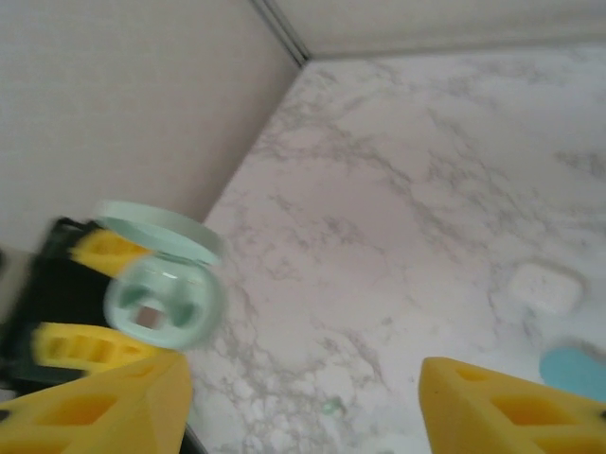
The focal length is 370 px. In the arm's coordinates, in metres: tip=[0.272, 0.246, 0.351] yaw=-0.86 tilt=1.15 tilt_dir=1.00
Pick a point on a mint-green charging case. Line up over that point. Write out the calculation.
Mint-green charging case: pixel (165, 300)
Going straight down, the gripper lands: below the picture
Error right in the picture: about -0.078 m
Error up in the picture: about 0.042 m
Picture right, in the arm's axes = (cos(yaw), sin(yaw)) = (cos(-0.86), sin(-0.86)) = (0.652, -0.758)
Picture up, in the arm's axes = (-sin(yaw), cos(yaw)) = (0.758, 0.652)
Move = error right * picture right + error up * picture up = -0.078 * (0.652, -0.758) + 0.042 * (0.758, 0.652) = (-0.019, 0.087) m
Target = tip + move = (0.272, 0.246) + (-0.019, 0.087) = (0.253, 0.333) m
Distance to move = sqrt((-0.019)^2 + 0.087^2) = 0.089 m
Already lined up (within 0.02 m)? 0.089 >= 0.02, so no
